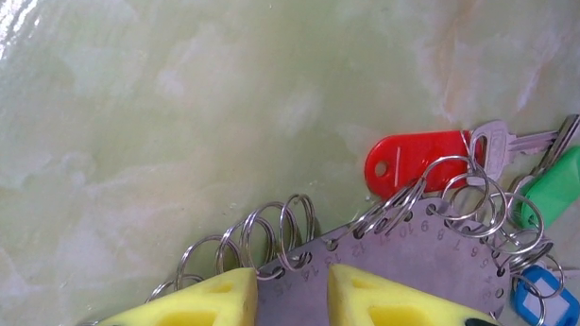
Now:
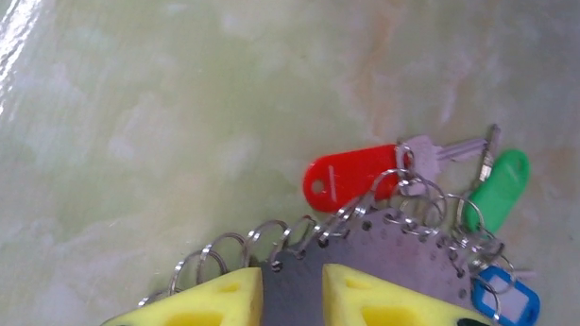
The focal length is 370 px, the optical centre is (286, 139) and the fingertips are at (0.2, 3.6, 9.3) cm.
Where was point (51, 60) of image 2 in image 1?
out of view
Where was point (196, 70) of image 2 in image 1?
[266, 5]
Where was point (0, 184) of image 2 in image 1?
[31, 106]
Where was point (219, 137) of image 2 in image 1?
[280, 87]
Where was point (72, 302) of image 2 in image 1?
[99, 251]
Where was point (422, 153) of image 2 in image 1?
[496, 141]
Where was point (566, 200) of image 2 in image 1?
out of view
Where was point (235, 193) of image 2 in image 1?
[290, 153]
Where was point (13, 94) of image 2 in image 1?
[56, 0]
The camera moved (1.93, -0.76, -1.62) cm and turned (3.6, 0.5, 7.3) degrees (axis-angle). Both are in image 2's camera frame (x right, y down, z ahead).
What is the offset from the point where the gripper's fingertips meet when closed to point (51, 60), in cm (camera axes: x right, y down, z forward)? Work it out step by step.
Same point in image 1: out of view, so can't triangulate
Depth ≈ 11.1 cm
Right of the camera = (x − centre x) × depth / focal length = (51 − 286) × 11.1 / 370 = -7.0 cm
Down from the camera = (y − centre y) × depth / focal length = (60 − 139) × 11.1 / 370 = -2.4 cm
Offset = (right, down, depth) − fingertips = (-7.0, -2.4, 11.1) − (0.2, 3.6, 9.3) = (-7.2, -6.0, 1.8) cm
Between the fingers? no
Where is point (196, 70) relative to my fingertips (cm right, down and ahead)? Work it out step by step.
Same point in image 1: (266, 5)
Lens distortion: small
With the camera's turn undone = (266, 5) rotated by (-3.6, -0.5, -7.3) degrees = (248, 34)
Parallax in x = 248 − 196 = 52 px
Pixels from centre = 248 − 286 = -38 px
Depth = (focal length × move right − pixels from centre × move ahead) / parallax = (370 × 1.93 − (-38) × (-1.62)) / 52 = (714.1 − 61.56) / 52 = 652.54 / 52 = 12.5 cm
Right of the camera = (x − centre x) × depth / focal length = (196 − 286) × 12.5 / 370 = -3.0 cm
Down from the camera = (y − centre y) × depth / focal length = (70 − 139) × 12.5 / 370 = -2.3 cm
Offset = (right, down, depth) − fingertips = (-3.0, -2.3, 12.5) − (0.2, 3.6, 9.3) = (-3.2, -5.9, 3.2) cm
Between the fingers? no
